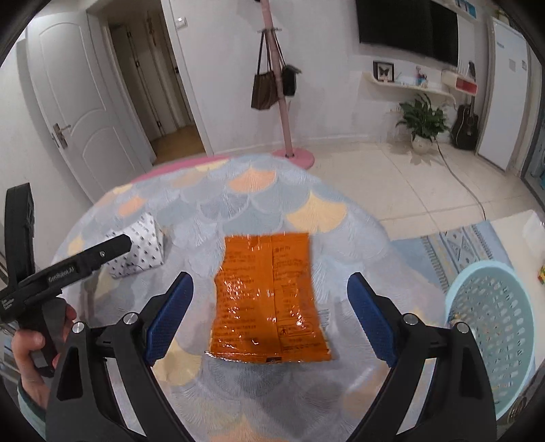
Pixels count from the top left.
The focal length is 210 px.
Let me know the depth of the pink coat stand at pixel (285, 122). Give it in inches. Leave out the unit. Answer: 54
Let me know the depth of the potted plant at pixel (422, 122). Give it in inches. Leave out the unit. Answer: 48
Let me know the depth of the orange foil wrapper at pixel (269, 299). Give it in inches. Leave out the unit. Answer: 6
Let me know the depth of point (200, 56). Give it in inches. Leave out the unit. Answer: 44
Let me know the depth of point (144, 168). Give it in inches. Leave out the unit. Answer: 76
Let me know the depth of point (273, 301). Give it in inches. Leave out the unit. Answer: 6
